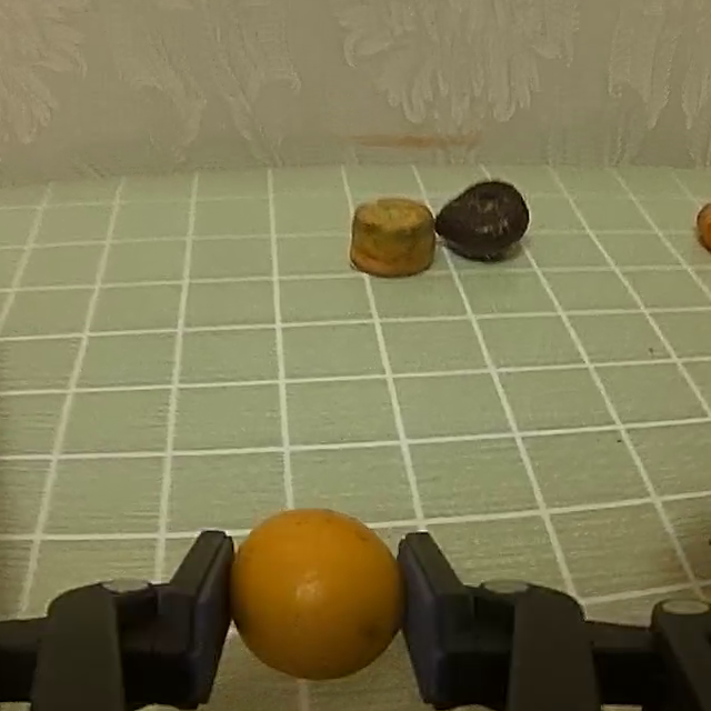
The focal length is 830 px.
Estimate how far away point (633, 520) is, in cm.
23.7
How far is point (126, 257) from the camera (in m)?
0.358
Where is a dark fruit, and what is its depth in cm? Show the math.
Position in the image: (483, 220)
Edges: (459, 194), (512, 248)
Apparent size = √((512 - 459)² + (248 - 194)²) = 76 px
Physical size ≈ 3.3 cm
Distance = focal length · physical size / apparent size = 830 · 3.3 / 76 = 36.0 cm
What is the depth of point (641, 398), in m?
0.284
